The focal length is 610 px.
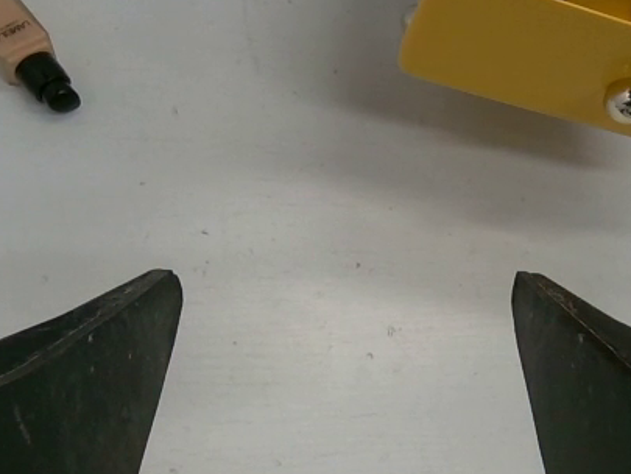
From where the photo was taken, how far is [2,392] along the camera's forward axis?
84 millimetres

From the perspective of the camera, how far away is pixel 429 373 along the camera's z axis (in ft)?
1.213

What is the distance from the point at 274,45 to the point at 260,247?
14.3 cm

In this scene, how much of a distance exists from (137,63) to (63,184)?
9.2 cm

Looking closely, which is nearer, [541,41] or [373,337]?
[541,41]

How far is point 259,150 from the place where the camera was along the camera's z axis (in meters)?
0.392

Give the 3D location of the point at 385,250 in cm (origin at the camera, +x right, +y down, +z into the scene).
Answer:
(4.5, 0.8, 38.8)

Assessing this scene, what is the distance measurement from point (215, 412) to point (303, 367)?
54 mm

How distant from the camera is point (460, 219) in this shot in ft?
1.331

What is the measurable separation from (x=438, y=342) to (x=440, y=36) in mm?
186

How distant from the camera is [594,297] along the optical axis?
16.07 inches

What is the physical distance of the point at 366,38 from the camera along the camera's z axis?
1.426ft

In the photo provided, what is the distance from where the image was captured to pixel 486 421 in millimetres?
368

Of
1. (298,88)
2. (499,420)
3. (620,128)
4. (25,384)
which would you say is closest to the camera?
(25,384)

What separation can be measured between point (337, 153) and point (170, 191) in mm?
108

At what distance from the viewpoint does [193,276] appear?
0.360 metres

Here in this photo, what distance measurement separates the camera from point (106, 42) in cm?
39.4

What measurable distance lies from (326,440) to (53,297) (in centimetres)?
16.9

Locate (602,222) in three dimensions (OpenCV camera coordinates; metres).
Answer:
(0.208, -0.011, 0.428)

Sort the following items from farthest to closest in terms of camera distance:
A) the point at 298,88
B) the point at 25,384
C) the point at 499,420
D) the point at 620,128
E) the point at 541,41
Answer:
the point at 298,88 → the point at 499,420 → the point at 620,128 → the point at 541,41 → the point at 25,384

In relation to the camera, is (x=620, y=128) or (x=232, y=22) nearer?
(x=620, y=128)

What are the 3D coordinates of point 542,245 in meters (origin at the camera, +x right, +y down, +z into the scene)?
(0.158, 0.006, 0.412)

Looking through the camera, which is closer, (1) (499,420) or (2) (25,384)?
(2) (25,384)
